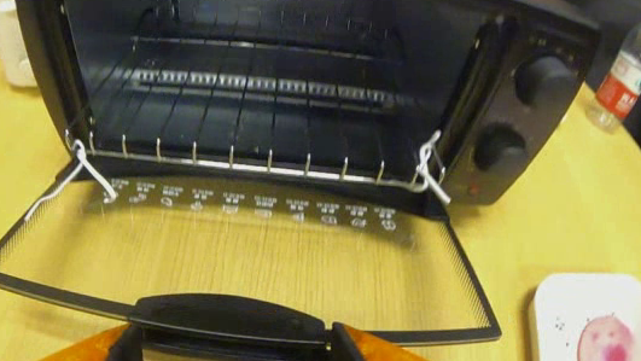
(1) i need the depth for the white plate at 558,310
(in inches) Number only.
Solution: 9.4
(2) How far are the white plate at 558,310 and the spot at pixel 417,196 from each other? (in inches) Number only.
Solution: 6.3
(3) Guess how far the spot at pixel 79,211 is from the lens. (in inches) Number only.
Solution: 9.6
